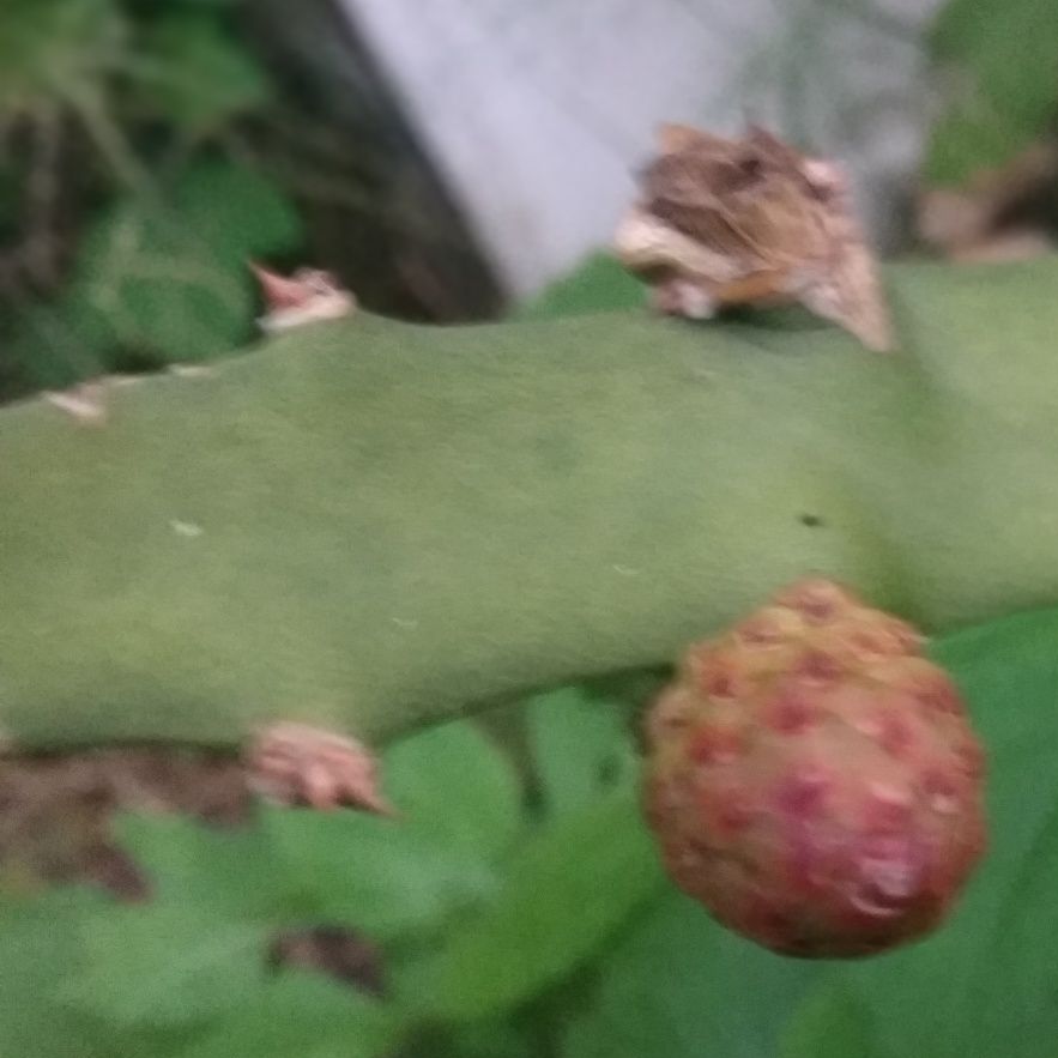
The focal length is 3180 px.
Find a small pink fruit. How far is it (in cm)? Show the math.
Pixel: (817, 775)
Endpoints: (760, 608), (870, 948)
Size in pixels = √((870 − 760)² + (948 − 608)²) = 357 px
Physical size ≈ 2.7 cm
Depth = focal length × physical size ÷ size in pixels = 3180 × 2.7 ÷ 357 = 24.1 cm
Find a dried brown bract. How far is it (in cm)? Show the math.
Pixel: (750, 231)
Endpoints: (640, 188), (880, 286)
Size in pixels = √((880 − 640)² + (286 − 188)²) = 259 px
Physical size ≈ 2.3 cm
Depth = focal length × physical size ÷ size in pixels = 3180 × 2.3 ÷ 259 = 28.2 cm
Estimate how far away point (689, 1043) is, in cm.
40.5
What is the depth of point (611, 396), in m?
0.29
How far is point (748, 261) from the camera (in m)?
0.28
